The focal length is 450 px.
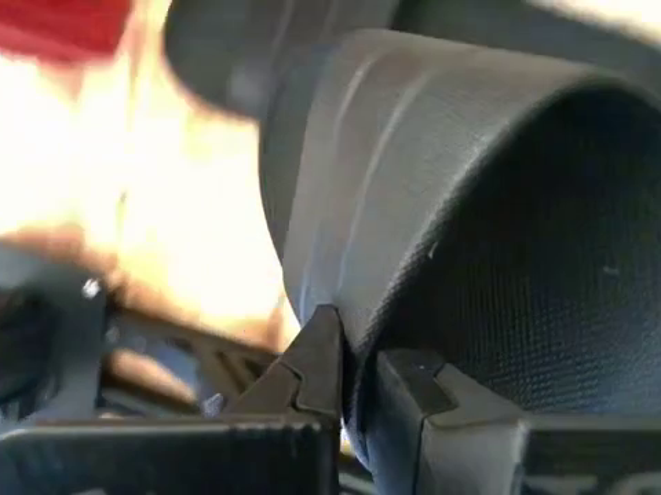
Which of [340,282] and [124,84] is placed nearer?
[340,282]

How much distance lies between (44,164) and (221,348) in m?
0.169

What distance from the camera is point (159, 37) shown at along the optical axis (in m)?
0.258

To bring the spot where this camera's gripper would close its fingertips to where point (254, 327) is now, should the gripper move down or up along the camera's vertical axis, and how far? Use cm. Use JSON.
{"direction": "down", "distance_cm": 3.0}

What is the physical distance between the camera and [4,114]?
284 mm

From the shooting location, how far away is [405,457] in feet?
0.214

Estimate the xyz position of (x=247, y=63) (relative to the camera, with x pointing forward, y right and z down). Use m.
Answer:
(0.230, -0.043, -0.095)

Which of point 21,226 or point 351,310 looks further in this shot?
point 21,226

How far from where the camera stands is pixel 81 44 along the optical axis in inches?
9.66

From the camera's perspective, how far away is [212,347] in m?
0.267

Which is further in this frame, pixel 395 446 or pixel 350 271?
pixel 350 271

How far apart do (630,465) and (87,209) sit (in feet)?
1.023

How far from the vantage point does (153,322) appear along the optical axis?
28.0 centimetres

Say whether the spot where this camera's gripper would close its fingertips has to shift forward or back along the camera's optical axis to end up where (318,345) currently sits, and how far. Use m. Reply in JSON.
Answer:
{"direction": "back", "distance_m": 0.029}

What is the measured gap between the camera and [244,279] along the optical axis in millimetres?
273

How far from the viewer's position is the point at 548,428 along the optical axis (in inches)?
1.38

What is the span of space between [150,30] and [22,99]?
0.101 meters

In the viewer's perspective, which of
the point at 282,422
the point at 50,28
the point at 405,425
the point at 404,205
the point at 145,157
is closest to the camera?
the point at 282,422

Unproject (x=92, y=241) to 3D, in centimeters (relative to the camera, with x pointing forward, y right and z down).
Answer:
(28.8, -15.7, -0.4)

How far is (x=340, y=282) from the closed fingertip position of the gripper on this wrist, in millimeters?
16

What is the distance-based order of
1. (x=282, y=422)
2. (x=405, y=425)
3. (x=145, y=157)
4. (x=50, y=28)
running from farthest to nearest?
(x=145, y=157), (x=50, y=28), (x=405, y=425), (x=282, y=422)

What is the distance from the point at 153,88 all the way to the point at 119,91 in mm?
23

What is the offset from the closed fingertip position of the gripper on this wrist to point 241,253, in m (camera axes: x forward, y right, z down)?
(0.162, -0.061, -0.016)

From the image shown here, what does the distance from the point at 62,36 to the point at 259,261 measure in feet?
0.536

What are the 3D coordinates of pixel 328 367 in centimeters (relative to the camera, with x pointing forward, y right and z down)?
(7.2, 0.0, 1.9)

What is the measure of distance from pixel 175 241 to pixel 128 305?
0.057 meters

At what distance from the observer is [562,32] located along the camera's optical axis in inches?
8.81
